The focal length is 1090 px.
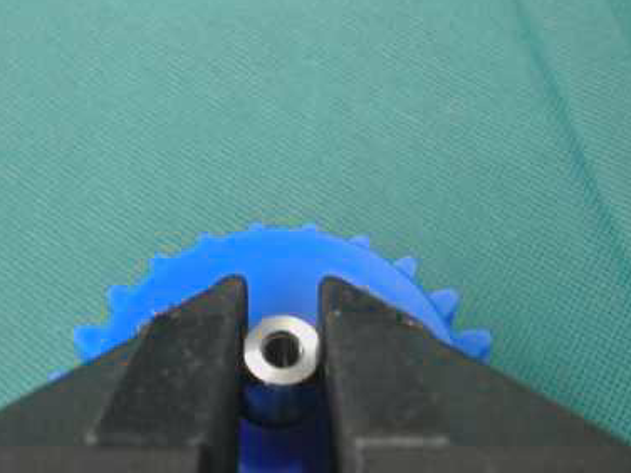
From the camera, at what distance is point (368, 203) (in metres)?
0.240

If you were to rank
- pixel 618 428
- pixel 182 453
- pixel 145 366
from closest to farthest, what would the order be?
pixel 182 453, pixel 145 366, pixel 618 428

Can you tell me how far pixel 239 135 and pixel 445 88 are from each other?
1.96 inches

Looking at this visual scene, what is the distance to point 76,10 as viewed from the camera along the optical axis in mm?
272

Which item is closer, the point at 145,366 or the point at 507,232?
the point at 145,366

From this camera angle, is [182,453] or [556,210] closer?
[182,453]

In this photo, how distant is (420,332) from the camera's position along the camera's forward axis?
127 millimetres

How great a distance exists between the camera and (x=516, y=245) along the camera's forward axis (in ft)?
0.769

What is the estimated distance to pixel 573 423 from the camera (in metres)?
0.101

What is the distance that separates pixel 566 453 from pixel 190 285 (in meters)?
0.089

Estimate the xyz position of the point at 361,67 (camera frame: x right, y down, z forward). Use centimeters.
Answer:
(1.1, -4.0, 26.2)

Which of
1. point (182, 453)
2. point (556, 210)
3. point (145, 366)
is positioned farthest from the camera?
point (556, 210)

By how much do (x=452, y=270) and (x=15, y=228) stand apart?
9.5cm

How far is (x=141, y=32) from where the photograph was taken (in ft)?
0.880

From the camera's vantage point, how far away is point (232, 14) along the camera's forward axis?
0.271 metres

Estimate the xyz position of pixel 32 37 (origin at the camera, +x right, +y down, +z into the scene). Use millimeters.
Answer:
(-69, -49, 267)

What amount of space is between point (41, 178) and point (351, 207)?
2.76 inches

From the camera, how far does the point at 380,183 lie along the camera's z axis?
243 millimetres

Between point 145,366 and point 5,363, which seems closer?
point 145,366

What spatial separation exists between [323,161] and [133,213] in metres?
0.044

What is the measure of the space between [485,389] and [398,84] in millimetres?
158

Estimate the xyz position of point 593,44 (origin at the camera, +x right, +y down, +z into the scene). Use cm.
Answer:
(6.7, -4.6, 26.6)

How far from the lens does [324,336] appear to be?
138 millimetres
